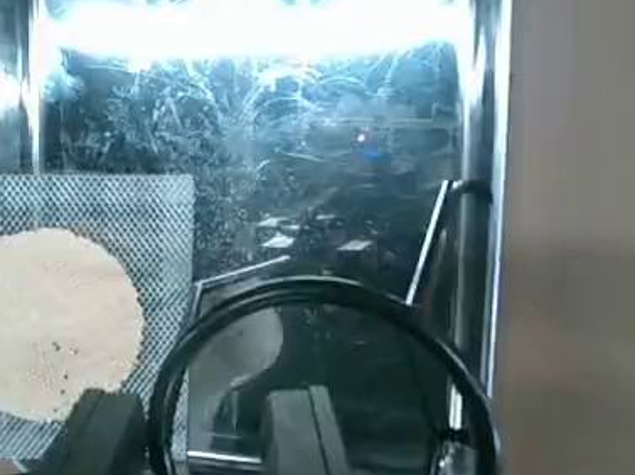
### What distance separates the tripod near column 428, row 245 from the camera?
26.4 cm

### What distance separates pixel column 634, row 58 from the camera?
24.8 cm

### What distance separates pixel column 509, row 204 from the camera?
25.9 cm

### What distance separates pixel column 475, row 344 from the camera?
26.1 cm

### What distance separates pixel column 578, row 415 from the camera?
26.9 cm

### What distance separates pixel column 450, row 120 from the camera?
25.7 cm

